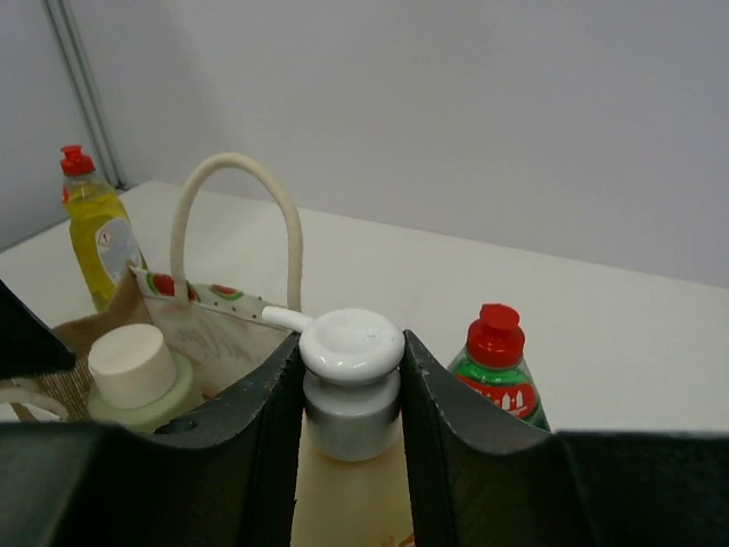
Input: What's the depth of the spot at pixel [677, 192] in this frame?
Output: ~569 mm
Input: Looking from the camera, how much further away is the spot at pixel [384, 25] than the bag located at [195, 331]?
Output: ~208 mm
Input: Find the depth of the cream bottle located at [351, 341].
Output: ~126 mm
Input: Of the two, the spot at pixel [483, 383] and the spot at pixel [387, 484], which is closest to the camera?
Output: the spot at pixel [387, 484]
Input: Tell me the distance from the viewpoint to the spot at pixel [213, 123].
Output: ~785 mm
